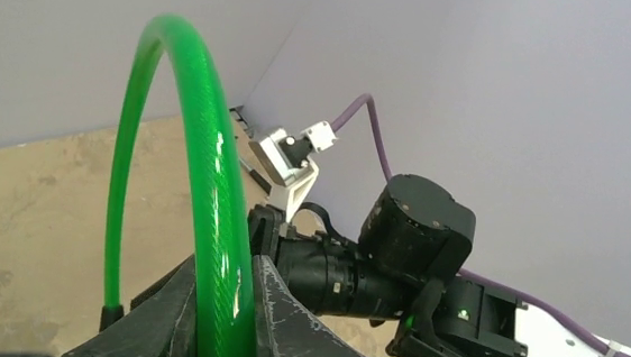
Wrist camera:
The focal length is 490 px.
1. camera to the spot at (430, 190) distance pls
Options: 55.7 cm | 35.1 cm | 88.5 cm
35.1 cm
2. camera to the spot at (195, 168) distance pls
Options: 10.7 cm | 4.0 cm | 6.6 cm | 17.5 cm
10.7 cm
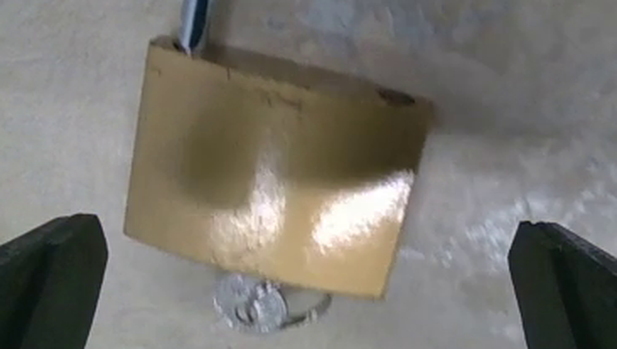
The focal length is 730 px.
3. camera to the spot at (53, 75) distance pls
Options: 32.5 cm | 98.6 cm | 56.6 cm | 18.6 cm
18.6 cm
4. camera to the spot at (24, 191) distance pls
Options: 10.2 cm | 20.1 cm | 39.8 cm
20.1 cm
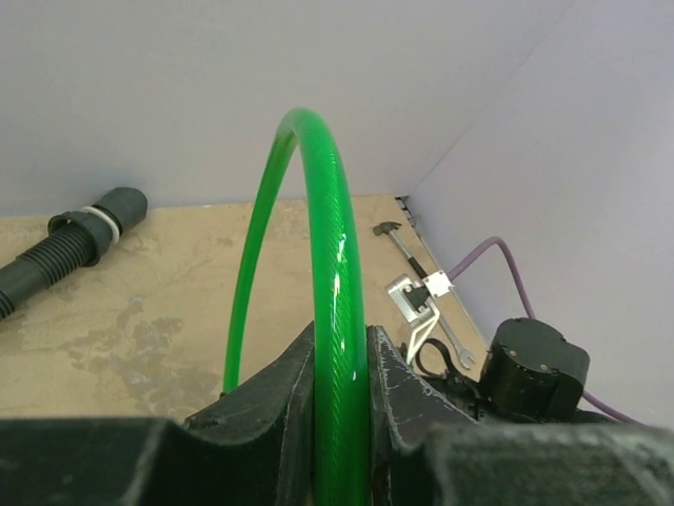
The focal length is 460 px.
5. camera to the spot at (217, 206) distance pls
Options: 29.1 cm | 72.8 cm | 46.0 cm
72.8 cm
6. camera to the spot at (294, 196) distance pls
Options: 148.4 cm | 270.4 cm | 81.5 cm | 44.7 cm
81.5 cm
